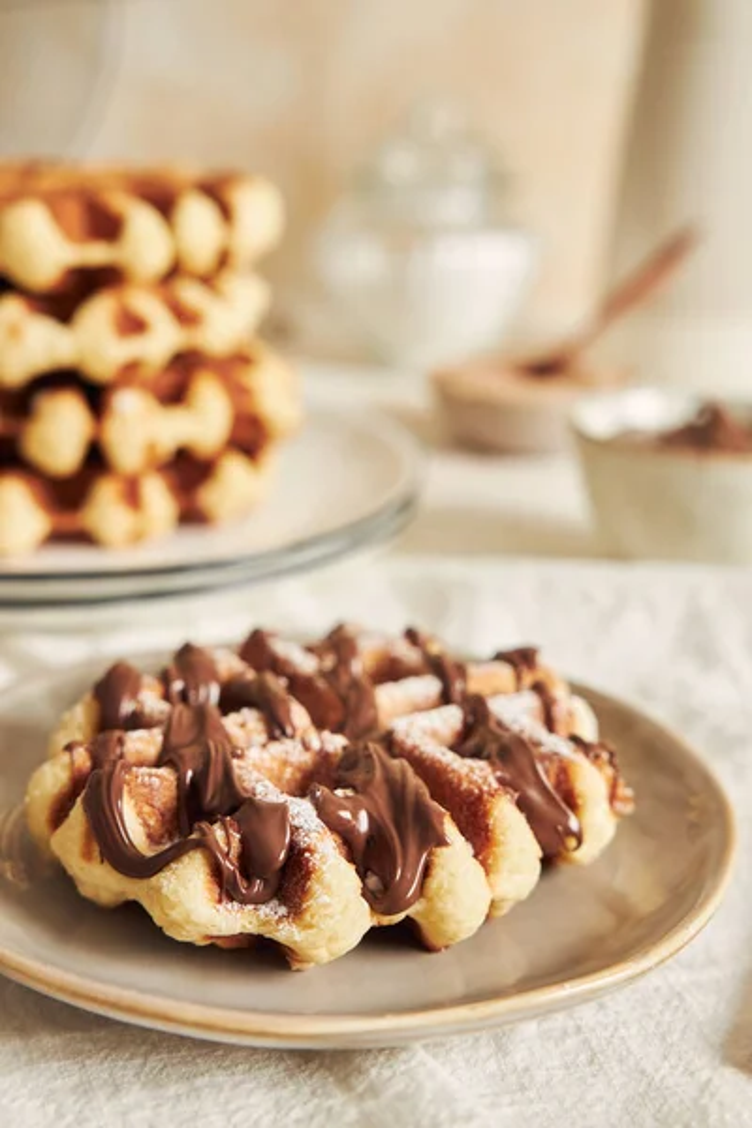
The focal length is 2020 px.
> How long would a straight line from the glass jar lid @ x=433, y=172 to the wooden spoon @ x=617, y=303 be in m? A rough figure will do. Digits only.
0.16
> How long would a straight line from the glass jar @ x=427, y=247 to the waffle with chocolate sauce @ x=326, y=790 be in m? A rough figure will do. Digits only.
0.43
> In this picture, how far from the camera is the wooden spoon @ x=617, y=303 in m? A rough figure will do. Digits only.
0.76
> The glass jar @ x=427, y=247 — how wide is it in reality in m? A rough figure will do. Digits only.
0.11
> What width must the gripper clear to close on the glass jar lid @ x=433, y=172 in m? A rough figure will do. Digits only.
0.06
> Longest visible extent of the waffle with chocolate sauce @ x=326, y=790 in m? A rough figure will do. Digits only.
0.13
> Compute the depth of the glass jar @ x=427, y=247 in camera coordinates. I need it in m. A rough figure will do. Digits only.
0.83
